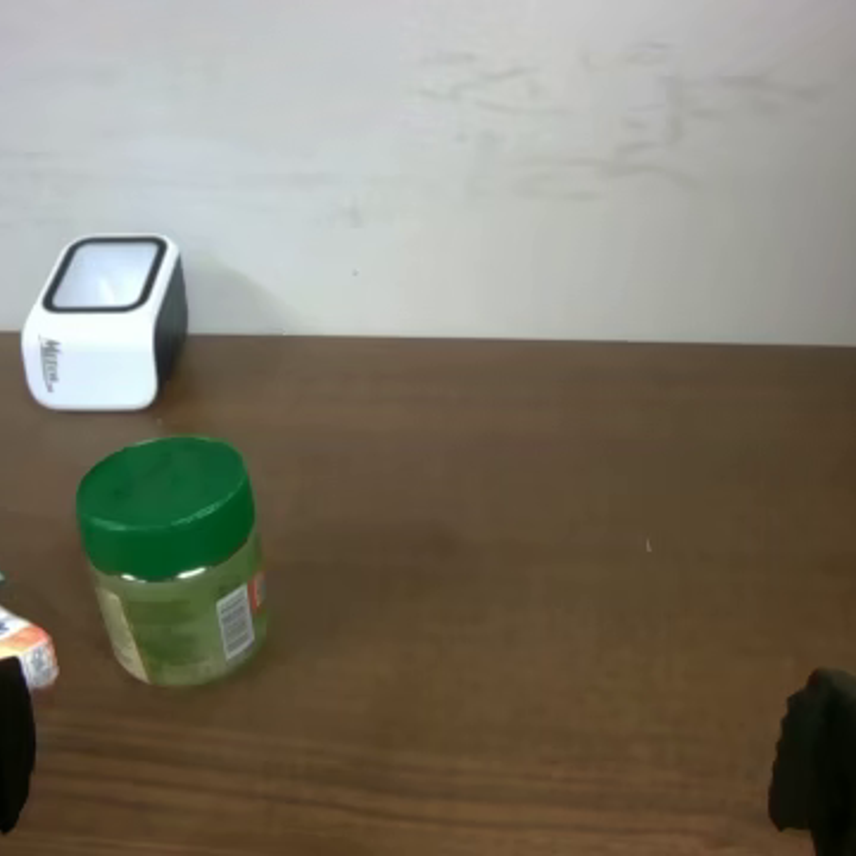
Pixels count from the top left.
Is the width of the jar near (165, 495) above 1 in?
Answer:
Yes.
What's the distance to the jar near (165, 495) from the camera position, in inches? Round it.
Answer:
About 11 in.
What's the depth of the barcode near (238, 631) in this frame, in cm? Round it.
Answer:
About 31 cm.
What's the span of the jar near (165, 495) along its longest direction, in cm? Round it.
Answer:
About 10 cm.
